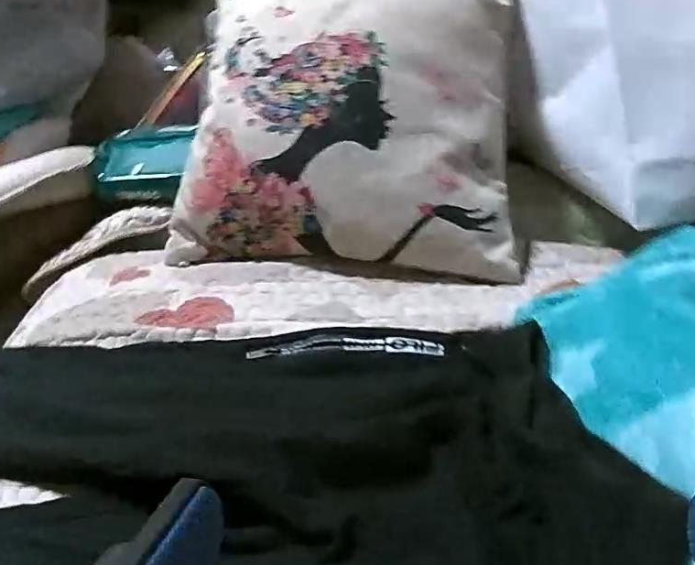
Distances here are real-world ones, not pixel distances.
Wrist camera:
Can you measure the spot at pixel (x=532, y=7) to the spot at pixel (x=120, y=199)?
0.553 m
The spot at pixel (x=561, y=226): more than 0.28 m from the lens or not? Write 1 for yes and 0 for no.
1
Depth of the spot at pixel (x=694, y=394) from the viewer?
0.247 m
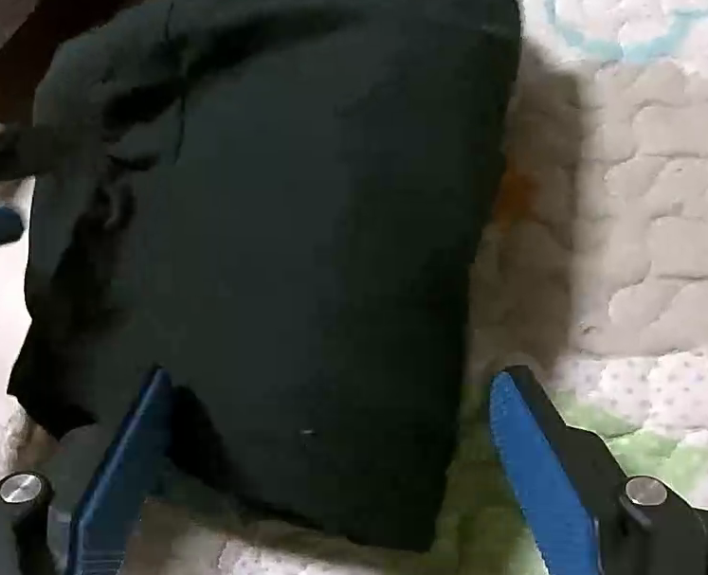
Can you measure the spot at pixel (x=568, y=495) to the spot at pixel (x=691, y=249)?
0.107 m
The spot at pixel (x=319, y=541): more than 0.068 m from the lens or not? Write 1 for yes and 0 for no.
1
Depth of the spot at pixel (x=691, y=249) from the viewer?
0.153 m
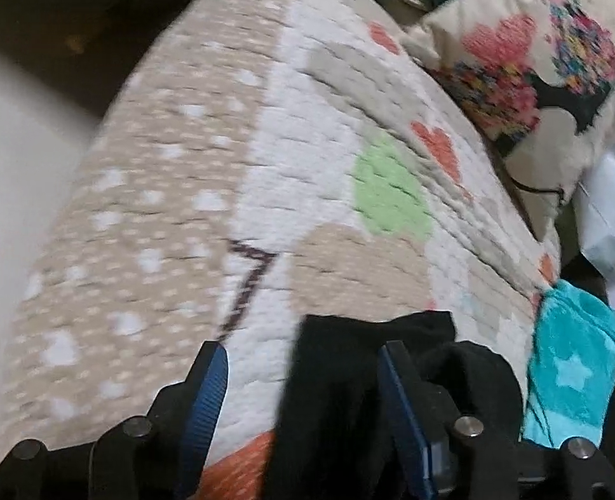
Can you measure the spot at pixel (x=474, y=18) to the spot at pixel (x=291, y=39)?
0.238 m
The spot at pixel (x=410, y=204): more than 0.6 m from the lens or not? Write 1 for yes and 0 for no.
0
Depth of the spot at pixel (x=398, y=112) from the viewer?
0.309 m
